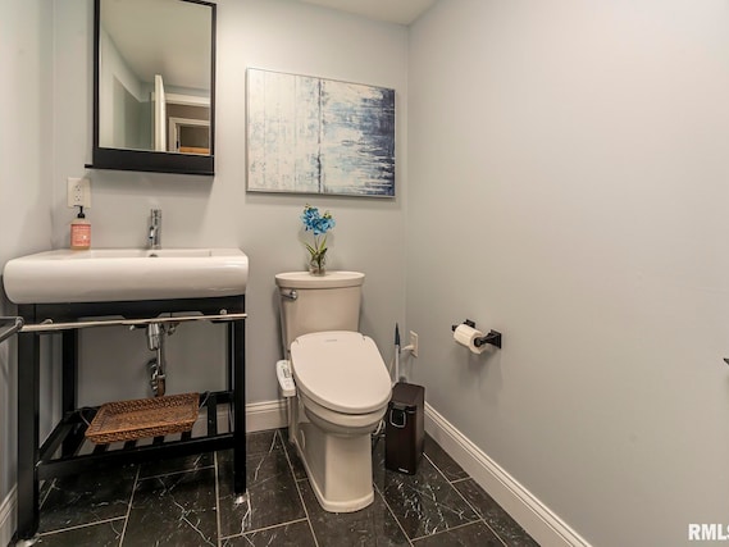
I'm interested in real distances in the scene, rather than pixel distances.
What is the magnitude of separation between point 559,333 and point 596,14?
0.91 meters

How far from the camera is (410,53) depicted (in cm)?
202

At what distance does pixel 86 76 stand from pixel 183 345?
1.21m

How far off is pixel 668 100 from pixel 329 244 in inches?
54.0

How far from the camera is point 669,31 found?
0.90 meters

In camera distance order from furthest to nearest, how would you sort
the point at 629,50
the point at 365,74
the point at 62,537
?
the point at 365,74, the point at 62,537, the point at 629,50

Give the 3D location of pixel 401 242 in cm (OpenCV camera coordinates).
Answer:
(20, -17, 208)

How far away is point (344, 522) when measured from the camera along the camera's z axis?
1.30 m

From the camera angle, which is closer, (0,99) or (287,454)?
(0,99)

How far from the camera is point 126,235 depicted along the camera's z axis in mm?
1598

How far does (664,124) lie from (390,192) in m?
1.24

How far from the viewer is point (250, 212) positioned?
5.87 ft

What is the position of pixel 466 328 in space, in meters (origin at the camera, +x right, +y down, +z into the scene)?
(0.40, 0.22, 1.52)

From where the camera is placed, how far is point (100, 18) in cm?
150

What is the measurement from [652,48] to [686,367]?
752mm

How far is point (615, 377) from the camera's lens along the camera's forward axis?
3.41ft

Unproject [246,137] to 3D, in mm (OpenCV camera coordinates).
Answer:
(-558, -639, 1756)

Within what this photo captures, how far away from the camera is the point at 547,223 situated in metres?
1.23

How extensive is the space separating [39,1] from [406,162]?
1642 millimetres

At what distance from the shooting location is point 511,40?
1.36m

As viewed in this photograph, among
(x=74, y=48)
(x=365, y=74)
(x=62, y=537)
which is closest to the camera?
(x=62, y=537)

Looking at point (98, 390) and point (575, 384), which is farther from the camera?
point (98, 390)
